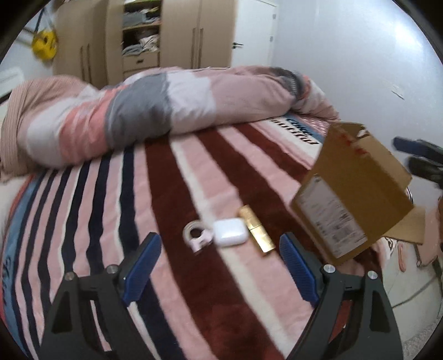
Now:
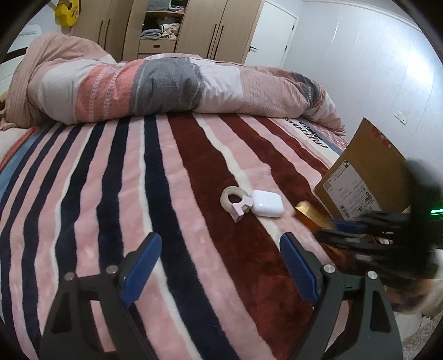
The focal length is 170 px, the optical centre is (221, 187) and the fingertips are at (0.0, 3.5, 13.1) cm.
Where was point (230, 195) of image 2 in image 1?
[192, 230]
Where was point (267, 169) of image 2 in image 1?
[235, 191]
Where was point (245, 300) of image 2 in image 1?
[199, 325]
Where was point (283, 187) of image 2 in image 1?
[253, 208]
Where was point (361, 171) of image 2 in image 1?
[333, 186]
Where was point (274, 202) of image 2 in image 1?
[237, 230]
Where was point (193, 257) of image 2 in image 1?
[156, 290]
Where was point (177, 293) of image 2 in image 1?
[144, 317]
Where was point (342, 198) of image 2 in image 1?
[318, 214]
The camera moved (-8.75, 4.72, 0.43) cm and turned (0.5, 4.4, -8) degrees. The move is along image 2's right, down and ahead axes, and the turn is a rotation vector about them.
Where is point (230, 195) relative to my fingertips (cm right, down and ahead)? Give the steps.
Same point in image 1: (192, 230)
Lens distortion: small
Corrected for the turn = (192, 230) rotated by (-0.5, -4.4, 8) degrees = (172, 227)
Shift in x = 172 - 230 = -58 px
Pixels from centre = 172 - 221 = -49 px
Depth = (focal length * move right - pixels from centre * move ahead) / shift = (170 * (-8.75) - (-49) * 0.43) / (-58) = (-1487.5 - (-21.07)) / (-58) = -1466.43 / (-58) = 25.3 cm
Right of the camera = (x - centre x) * depth / focal length = (230 - 221) * 25.3 / 170 = 1.3 cm
Down from the camera = (y - centre y) * depth / focal length = (195 - 187) * 25.3 / 170 = 1.2 cm
From the fingertips = (right, down, depth) - fingertips = (1.3, 1.2, 25.3) - (0.0, 3.5, 13.1) = (1.3, -2.3, 12.2) cm
If I closed now, would that point be between the fingertips? no
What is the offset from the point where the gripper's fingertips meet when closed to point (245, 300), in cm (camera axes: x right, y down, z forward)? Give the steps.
Same point in image 1: (199, 325)
Lens distortion: too large to triangulate
Depth by eye: about 14.9 cm
Right of the camera: about 2.5 cm
Down from the camera: about 11.9 cm
From the fingertips = (right, down, depth) - fingertips = (2.5, 11.9, 14.9) - (0.0, 3.5, 13.1) = (2.5, 8.4, 1.8) cm
If I closed now, would that point be between the fingertips? no
